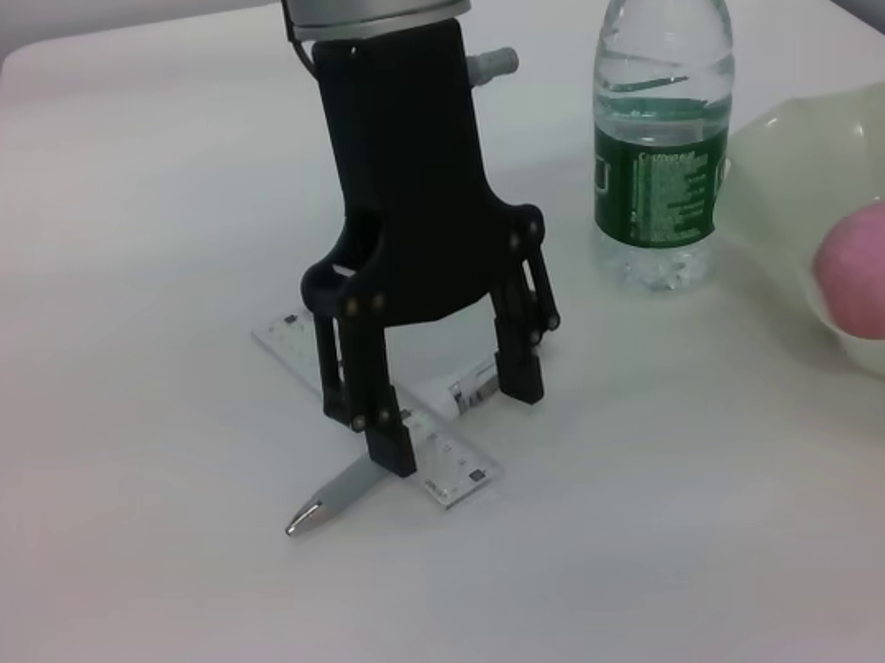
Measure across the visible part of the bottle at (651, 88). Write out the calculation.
True size ≈ 5.8 cm
Edges: (593, 88), (733, 88)
Apparent size = 733 - 593 = 140 px
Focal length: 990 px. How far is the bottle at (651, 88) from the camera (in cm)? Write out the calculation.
Depth = focal length × true size / apparent size = 990 × 5.8 / 140 = 41.0 cm
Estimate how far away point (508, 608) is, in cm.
33.8
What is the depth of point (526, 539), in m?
0.360
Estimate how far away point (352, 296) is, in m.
0.317
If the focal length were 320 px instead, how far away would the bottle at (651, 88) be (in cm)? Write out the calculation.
Depth = focal length × true size / apparent size = 320 × 5.8 / 140 = 13.3 cm
